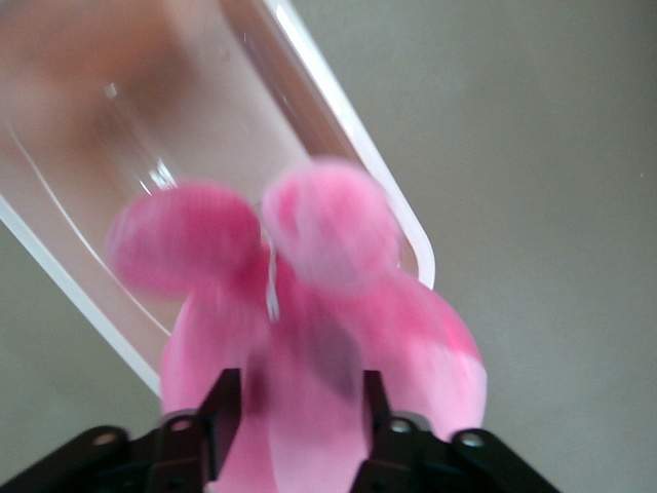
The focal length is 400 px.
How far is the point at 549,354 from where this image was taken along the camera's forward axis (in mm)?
472

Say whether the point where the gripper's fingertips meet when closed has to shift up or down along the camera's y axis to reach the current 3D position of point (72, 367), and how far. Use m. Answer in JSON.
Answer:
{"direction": "down", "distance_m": 0.076}

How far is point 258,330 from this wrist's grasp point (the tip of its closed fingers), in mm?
32

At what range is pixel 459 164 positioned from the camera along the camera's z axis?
1.343ft

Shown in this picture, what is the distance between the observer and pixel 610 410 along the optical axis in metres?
0.50

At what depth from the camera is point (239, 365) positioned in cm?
16.5

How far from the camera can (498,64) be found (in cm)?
38.5

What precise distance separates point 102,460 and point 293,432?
0.07m

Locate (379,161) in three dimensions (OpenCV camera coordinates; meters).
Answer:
(0.039, -0.070, 0.324)

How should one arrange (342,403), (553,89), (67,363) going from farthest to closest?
(67,363) > (553,89) > (342,403)

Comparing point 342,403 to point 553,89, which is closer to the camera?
point 342,403

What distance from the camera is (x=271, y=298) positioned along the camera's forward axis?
170 mm

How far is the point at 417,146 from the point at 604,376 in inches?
14.53

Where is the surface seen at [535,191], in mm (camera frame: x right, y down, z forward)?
(217, -60, 420)

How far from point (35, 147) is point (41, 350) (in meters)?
0.23

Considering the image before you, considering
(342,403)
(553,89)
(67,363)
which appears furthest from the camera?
(67,363)

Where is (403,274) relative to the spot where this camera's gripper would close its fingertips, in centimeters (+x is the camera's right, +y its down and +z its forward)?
(4.4, -4.8, 1.5)

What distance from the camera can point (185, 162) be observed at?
1.300 feet

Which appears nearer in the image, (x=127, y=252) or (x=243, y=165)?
(x=127, y=252)

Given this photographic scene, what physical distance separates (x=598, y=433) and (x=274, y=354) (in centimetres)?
53.8

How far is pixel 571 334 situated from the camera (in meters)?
0.47

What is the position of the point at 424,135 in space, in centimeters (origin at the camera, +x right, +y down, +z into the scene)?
(9.4, -11.4, 40.0)

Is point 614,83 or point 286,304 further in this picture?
point 614,83

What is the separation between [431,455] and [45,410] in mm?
522

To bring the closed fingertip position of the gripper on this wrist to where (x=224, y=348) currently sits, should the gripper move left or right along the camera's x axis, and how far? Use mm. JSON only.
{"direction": "left", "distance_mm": 35}

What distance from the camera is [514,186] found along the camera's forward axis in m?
0.42

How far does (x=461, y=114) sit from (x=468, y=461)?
36.4 centimetres
